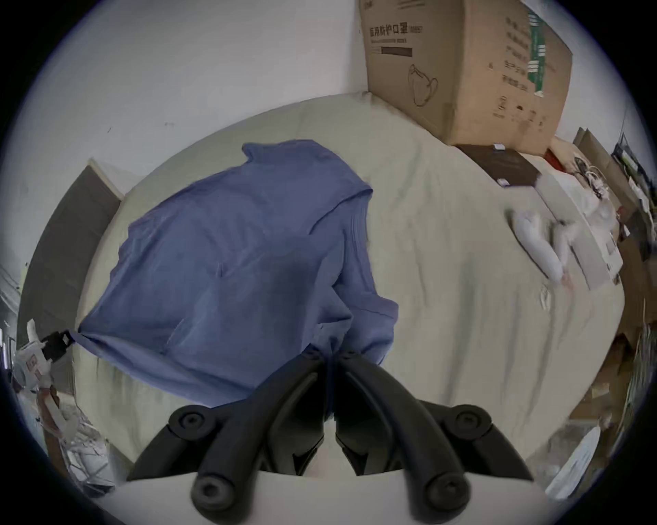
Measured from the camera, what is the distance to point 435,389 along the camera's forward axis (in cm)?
14.7

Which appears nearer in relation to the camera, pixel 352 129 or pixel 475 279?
pixel 475 279

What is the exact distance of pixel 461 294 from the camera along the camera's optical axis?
189 millimetres

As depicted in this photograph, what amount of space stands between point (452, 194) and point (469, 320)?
202mm

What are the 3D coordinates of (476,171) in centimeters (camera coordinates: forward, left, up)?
(28.7, -29.6, 18.3)

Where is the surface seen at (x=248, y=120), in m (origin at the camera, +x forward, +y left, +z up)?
(0.631, 0.338, 0.602)

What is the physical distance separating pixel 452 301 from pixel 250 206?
0.915ft

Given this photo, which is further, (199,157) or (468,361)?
(199,157)

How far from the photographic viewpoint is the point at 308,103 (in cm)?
61.1

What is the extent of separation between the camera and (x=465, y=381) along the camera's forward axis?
143 mm

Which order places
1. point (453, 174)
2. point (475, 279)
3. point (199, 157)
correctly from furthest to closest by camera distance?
point (199, 157) > point (453, 174) > point (475, 279)

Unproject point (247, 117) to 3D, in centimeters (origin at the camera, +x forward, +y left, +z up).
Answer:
(66.1, 35.9, 64.9)

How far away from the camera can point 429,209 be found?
0.253 meters

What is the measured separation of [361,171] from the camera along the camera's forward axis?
12.26 inches

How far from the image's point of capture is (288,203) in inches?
9.39

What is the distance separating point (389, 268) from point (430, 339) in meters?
0.092

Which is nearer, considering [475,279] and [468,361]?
[468,361]

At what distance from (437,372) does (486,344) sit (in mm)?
67

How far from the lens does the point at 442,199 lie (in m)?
0.260

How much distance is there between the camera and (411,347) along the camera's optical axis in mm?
173

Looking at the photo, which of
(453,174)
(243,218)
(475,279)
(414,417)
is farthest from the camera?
(453,174)

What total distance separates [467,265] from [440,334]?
0.096 m

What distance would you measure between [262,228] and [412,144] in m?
0.361
